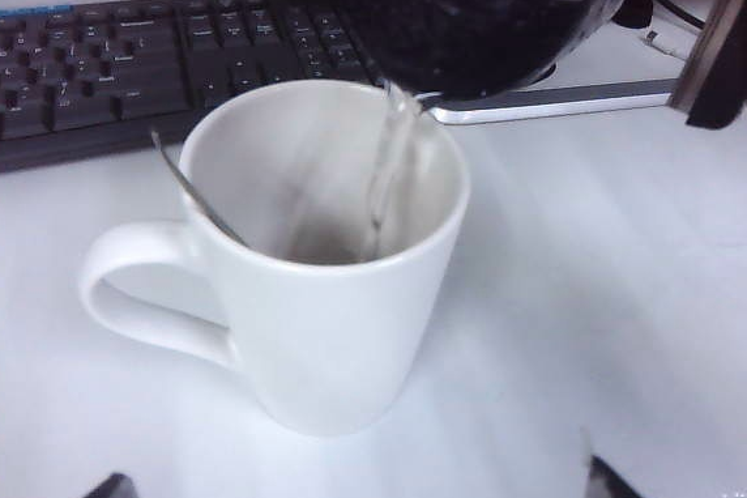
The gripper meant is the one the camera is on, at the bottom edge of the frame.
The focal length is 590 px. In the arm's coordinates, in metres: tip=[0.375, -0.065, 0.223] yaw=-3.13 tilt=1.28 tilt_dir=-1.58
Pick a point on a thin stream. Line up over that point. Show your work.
Thin stream: pixel (392, 169)
Going straight down, the gripper lands: below the picture
Error right in the picture ≈ 0.003 m
Error up in the picture ≈ 0.131 m
Picture right, in the arm's axes = (cos(yaw), sin(yaw)) = (cos(-3.13), sin(-3.13)) = (-1.000, -0.012)
Picture up, in the arm's axes = (-sin(yaw), cos(yaw)) = (0.012, -1.000)
Move = error right · picture right + error up · picture up = 0.003 · (-1.000, -0.012) + 0.131 · (0.012, -1.000) = (-0.001, -0.131) m
Target = tip + move = (0.375, -0.065) + (-0.001, -0.131) = (0.374, -0.196) m
Distance to move = √((-0.001)² + (-0.131)²) = 0.131 m
Lined up to begin with (within 0.02 m)? 0.131 ≥ 0.02, so no
